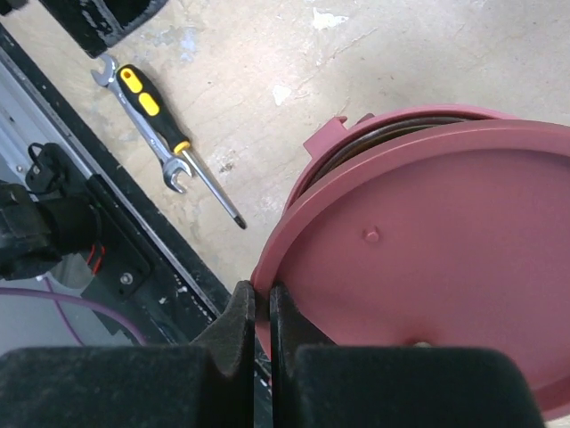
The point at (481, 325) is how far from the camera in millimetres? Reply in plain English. The camera sees the point at (481, 325) at a depth of 159 mm.
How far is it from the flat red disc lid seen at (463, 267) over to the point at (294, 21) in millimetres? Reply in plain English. The point at (294, 21) lies at a distance from the flat red disc lid seen at (463, 267) of about 271 mm.
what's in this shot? A black gripper at the rim of a round, dull red plastic lid or container over a worn pale surface, with a wrench and a yellow-and-black screwdriver lying nearby.
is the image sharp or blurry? Fairly clear, slightly soft
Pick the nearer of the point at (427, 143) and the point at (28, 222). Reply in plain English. Of the point at (427, 143) and the point at (28, 222), the shallower in depth is the point at (427, 143).
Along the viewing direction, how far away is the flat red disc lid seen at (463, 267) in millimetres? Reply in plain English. The distance between the lens and the flat red disc lid seen at (463, 267) is 145 mm.
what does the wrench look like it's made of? It looks like shiny silver metal.
